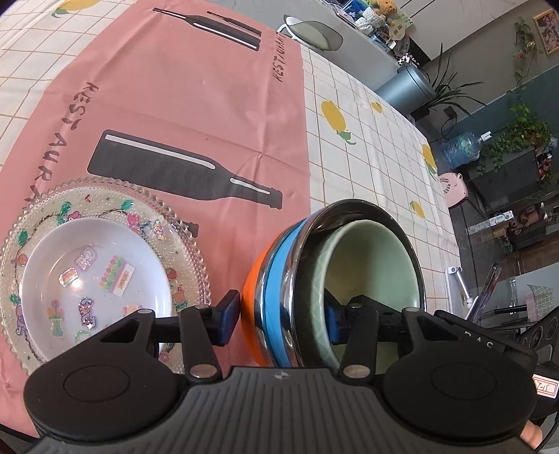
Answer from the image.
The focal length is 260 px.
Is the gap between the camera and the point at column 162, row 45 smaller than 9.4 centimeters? no
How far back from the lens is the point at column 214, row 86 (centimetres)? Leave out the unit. 24.4
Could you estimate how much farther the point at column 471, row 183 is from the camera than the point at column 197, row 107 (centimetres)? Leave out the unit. 198.4
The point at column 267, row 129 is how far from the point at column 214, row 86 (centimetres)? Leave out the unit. 7.7
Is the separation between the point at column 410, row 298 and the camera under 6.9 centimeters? no
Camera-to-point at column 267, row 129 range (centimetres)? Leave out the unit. 26.5
